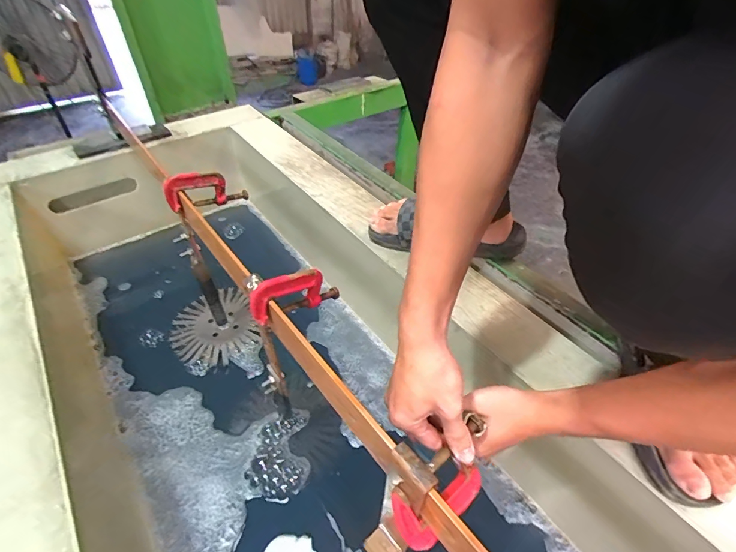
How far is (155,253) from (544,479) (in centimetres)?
102.4

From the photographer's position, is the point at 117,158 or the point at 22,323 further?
the point at 117,158

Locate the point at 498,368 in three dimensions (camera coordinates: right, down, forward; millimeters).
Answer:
(178, 126, 523)

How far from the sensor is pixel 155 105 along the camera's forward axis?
3.873ft

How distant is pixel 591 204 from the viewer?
17.0cm

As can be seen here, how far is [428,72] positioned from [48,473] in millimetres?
581

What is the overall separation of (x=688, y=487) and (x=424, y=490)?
29.1cm

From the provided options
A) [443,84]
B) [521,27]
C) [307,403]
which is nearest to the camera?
[521,27]

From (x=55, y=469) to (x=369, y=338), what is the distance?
0.530 meters

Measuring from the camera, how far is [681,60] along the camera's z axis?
0.493 feet

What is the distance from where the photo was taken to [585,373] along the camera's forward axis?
0.498 metres

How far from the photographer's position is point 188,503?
1.915 ft

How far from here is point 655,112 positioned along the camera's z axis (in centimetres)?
15.3

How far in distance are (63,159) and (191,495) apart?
78.4cm

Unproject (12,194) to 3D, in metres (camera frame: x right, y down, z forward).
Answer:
(-0.719, -0.164, 0.777)

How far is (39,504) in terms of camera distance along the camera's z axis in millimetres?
387

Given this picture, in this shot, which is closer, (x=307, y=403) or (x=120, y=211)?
(x=307, y=403)

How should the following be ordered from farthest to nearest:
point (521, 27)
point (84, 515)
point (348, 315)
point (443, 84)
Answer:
1. point (348, 315)
2. point (84, 515)
3. point (443, 84)
4. point (521, 27)

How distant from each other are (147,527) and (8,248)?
504 mm

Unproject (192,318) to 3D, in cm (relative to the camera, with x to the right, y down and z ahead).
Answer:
(-38.5, 9.4, 84.3)

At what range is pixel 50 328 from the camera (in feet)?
2.828

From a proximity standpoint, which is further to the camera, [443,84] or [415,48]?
[415,48]

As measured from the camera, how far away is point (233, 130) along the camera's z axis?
41.28 inches
